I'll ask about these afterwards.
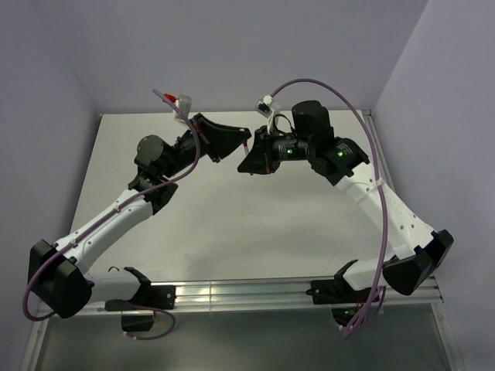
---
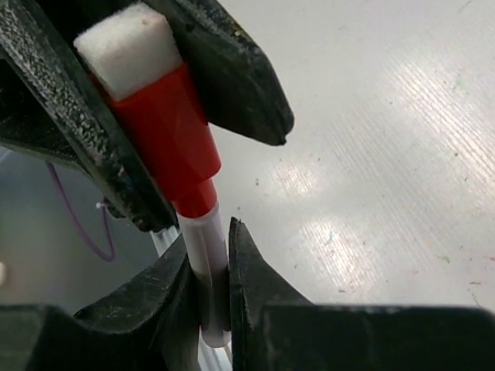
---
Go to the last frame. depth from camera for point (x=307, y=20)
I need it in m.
around 0.551 m
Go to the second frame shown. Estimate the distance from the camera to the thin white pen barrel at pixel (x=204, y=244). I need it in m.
around 0.098 m
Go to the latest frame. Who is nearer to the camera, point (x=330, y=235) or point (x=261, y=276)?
point (x=261, y=276)
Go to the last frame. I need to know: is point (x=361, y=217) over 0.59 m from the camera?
no
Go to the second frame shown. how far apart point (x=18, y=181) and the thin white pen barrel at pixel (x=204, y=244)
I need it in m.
around 0.827 m
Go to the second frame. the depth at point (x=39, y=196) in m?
around 0.761 m
